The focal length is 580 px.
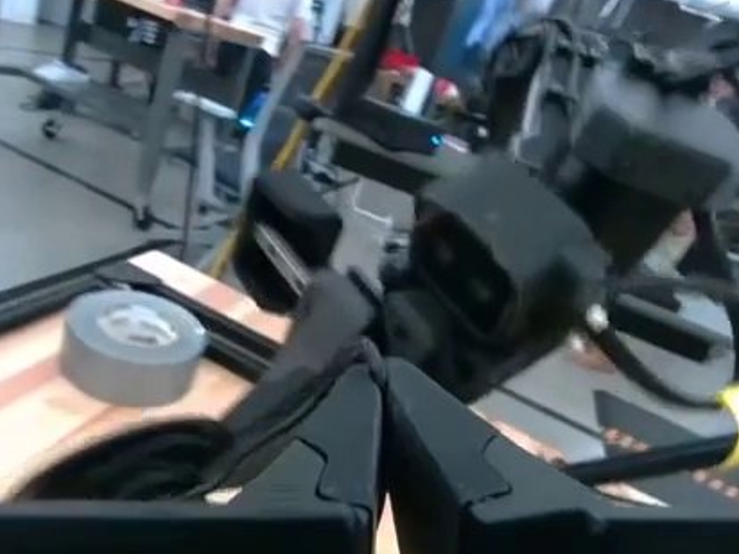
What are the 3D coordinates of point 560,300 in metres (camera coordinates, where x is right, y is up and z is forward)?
(0.057, -0.007, 0.181)

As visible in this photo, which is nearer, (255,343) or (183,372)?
(183,372)

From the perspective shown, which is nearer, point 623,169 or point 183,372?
point 623,169

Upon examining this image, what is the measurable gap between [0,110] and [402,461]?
158.25 inches

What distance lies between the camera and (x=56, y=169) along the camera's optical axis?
2.832m

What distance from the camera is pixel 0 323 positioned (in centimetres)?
52.6

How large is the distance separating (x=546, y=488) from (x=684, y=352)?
100.3cm

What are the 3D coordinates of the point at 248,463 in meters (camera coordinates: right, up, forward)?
(-0.037, -0.057, 0.172)

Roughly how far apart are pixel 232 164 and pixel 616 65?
2218 millimetres

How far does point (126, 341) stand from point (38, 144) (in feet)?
10.100

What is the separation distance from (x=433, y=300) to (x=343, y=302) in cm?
3.3

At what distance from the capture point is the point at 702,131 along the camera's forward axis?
21.8 cm

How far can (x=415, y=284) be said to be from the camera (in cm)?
21.7

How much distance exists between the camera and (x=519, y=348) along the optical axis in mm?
203

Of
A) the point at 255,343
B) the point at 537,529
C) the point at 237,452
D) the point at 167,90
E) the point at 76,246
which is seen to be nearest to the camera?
the point at 537,529

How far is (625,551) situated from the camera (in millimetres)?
36

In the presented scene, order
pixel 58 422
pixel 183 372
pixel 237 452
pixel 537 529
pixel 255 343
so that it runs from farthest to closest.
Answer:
1. pixel 255 343
2. pixel 183 372
3. pixel 58 422
4. pixel 237 452
5. pixel 537 529

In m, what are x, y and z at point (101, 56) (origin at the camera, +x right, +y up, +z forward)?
(-1.562, 1.284, 3.265)

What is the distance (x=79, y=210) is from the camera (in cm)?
251.4

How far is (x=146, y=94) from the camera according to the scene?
3.143 metres

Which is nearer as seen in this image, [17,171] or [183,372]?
[183,372]

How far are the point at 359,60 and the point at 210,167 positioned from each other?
142.9 centimetres

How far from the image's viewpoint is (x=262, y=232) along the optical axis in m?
0.245
